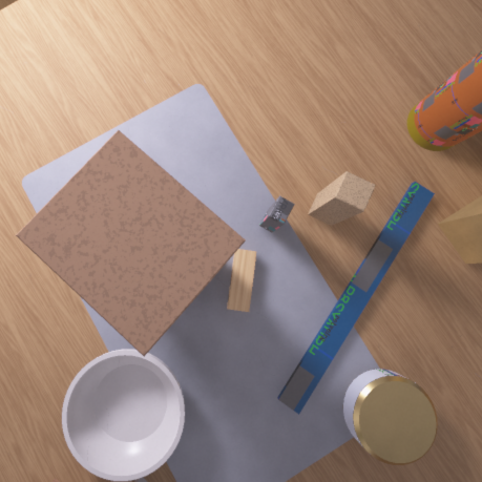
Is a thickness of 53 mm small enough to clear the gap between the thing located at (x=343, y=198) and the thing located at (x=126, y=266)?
yes
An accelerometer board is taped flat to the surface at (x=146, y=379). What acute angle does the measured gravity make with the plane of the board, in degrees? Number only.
90
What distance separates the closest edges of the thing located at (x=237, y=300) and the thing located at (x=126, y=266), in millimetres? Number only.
9
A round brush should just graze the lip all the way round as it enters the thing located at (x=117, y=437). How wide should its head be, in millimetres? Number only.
113
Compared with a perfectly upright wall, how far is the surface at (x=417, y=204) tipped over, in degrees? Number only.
90
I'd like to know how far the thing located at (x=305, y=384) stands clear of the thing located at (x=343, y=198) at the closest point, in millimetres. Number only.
52
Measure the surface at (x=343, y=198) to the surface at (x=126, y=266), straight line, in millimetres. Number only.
225
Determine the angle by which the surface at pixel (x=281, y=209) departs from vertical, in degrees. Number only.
90
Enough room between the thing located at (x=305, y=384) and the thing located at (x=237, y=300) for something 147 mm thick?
no
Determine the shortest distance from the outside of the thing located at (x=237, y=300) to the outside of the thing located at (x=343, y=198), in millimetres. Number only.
78
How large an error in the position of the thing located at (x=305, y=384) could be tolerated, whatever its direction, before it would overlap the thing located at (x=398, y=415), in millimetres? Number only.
30
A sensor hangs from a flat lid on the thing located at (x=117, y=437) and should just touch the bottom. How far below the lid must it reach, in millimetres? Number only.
31
